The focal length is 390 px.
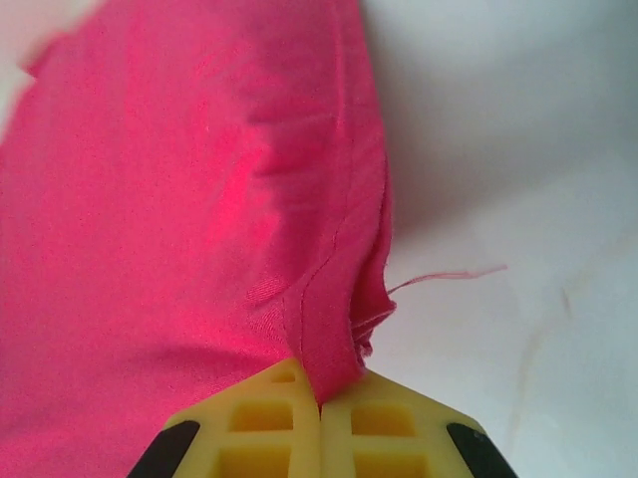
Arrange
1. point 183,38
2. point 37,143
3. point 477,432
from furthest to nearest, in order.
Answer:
point 37,143, point 183,38, point 477,432

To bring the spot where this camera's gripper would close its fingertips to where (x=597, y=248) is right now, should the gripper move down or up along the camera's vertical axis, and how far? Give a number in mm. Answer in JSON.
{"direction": "up", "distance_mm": 30}

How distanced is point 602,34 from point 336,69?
133mm

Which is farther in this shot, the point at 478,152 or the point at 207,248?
the point at 207,248

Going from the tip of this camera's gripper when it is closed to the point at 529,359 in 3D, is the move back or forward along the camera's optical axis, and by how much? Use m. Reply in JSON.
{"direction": "forward", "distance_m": 0.082}

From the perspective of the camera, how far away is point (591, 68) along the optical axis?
17.7 cm

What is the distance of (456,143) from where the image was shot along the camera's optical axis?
20.6 centimetres

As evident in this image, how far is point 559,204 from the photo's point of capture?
177 millimetres

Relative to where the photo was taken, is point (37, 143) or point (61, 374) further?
point (37, 143)

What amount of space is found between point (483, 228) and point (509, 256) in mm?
18

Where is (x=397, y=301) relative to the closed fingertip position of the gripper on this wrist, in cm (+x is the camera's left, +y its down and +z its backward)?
(-4.2, 0.0, -11.8)

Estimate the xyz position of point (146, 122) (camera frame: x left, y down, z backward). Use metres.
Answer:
(0.131, -0.089, -0.298)

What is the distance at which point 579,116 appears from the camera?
177 mm

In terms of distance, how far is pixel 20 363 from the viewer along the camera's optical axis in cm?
29.6

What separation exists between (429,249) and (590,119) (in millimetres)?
93

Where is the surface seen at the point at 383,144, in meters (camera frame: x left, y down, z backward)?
(-0.037, -0.053, -0.221)

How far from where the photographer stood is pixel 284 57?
243 mm

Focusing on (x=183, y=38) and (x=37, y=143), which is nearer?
(x=183, y=38)

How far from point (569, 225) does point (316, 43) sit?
17.6 centimetres

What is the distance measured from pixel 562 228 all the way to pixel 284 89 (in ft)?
0.55

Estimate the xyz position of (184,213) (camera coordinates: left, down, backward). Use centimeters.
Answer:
(9.1, -1.8, -27.0)

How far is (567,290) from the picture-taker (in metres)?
0.17

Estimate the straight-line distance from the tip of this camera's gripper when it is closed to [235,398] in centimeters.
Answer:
2.8

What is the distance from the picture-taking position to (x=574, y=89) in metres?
0.18

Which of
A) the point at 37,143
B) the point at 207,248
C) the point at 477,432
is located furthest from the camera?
the point at 37,143

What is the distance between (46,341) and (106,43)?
0.25m

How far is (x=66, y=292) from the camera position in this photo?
0.30 m
